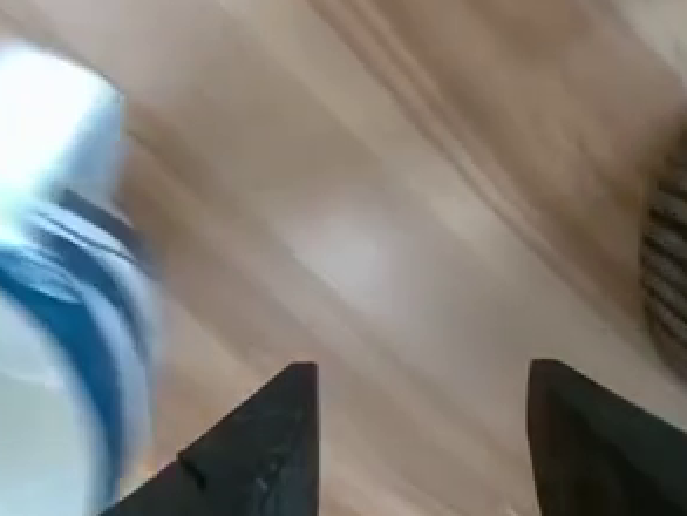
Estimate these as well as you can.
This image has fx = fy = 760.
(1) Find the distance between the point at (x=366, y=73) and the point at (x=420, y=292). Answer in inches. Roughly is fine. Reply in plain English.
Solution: Somewhere around 3 inches.
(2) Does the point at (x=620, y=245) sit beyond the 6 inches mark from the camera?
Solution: yes
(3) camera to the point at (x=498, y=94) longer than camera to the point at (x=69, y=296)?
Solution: yes
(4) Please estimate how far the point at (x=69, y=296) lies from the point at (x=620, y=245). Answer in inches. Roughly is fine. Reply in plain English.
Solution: The distance is about 7 inches.
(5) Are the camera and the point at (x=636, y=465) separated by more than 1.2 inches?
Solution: yes
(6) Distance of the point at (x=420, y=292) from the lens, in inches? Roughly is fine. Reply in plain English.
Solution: The depth is 9 inches.
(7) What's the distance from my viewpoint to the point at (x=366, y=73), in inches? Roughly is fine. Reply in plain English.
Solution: Its depth is about 8 inches.
